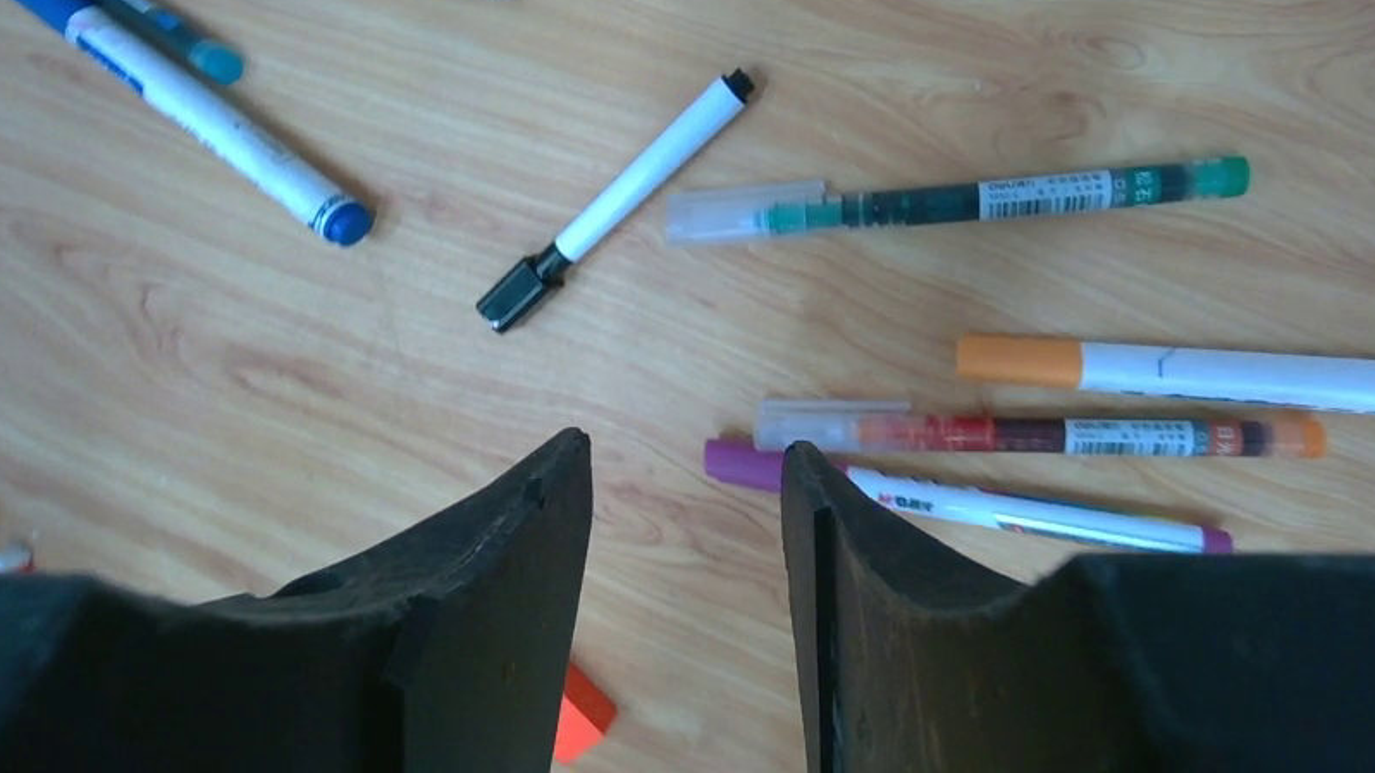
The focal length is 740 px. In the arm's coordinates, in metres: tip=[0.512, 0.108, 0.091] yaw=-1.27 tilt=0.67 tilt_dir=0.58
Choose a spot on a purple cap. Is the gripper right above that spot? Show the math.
Purple cap: at (744, 467)
Where the gripper would land: (749, 360)
Error right in the picture ≈ 0.000 m
Error up in the picture ≈ -0.030 m
Picture right, in the arm's axes = (cos(yaw), sin(yaw)) = (cos(-1.27), sin(-1.27)) = (0.296, -0.955)
Picture up, in the arm's axes = (-sin(yaw), cos(yaw)) = (0.955, 0.296)
Move = error right · picture right + error up · picture up = 0.000 · (0.296, -0.955) + (-0.030) · (0.955, 0.296) = (-0.029, -0.009) m
Goal = tip + move = (0.512, 0.108) + (-0.029, -0.009) = (0.483, 0.099) m
Distance to move = √((-0.029)² + (-0.009)²) = 0.030 m
Lined up (within 0.02 m)? 0.030 ≥ 0.02, so no
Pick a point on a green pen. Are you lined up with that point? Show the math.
Green pen: at (160, 28)
Where the gripper would land: (749, 360)
Error right in the picture ≈ -0.189 m
Error up in the picture ≈ 0.100 m
Picture right, in the arm's axes = (cos(yaw), sin(yaw)) = (cos(-1.27), sin(-1.27)) = (0.296, -0.955)
Picture up, in the arm's axes = (-sin(yaw), cos(yaw)) = (0.955, 0.296)
Move = error right · picture right + error up · picture up = -0.189 · (0.296, -0.955) + 0.100 · (0.955, 0.296) = (0.040, 0.210) m
Goal = tip + move = (0.512, 0.108) + (0.040, 0.210) = (0.552, 0.318) m
Distance to move = √(0.040² + 0.210²) = 0.214 m
Lined up (within 0.02 m)? 0.214 ≥ 0.02, so no
